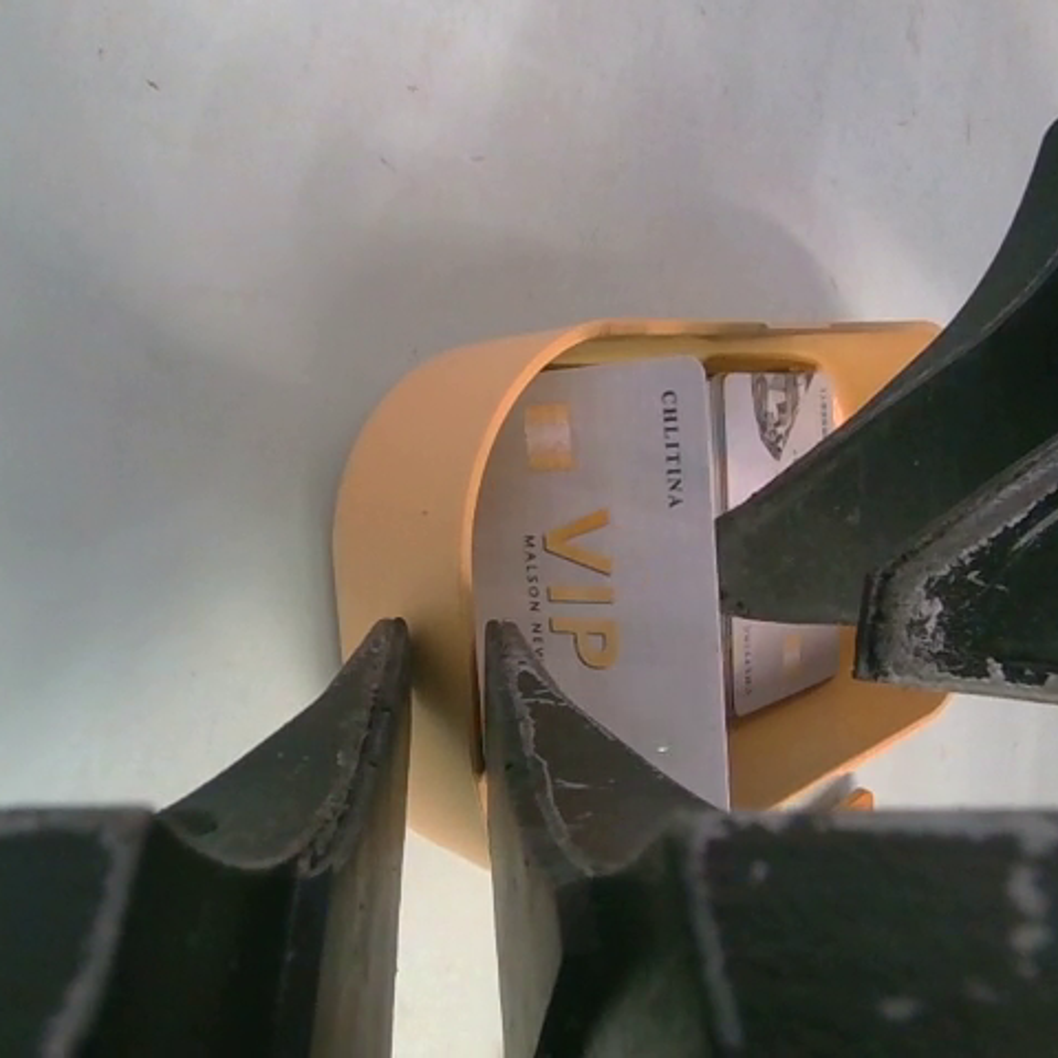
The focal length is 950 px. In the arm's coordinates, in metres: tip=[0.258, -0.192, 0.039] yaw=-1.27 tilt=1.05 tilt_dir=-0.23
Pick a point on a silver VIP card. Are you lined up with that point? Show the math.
Silver VIP card: at (598, 497)
Where the gripper would land if it went straight down: (326, 624)
Offset right in the image ≈ 0.021 m
Offset up in the image ≈ 0.024 m
Image right, in the arm's axes = (cos(yaw), sin(yaw)) = (cos(-1.27), sin(-1.27)) = (0.296, -0.955)
Image up, in the arm's axes = (-sin(yaw), cos(yaw)) = (0.955, 0.296)
Move = offset right * image right + offset up * image up = 0.021 * (0.296, -0.955) + 0.024 * (0.955, 0.296) = (0.029, -0.013) m
Goal = tip + move = (0.258, -0.192) + (0.029, -0.013) = (0.287, -0.205) m
Distance to move = sqrt(0.029^2 + (-0.013)^2) = 0.032 m
Lined up (within 0.02 m)? 0.032 >= 0.02, so no
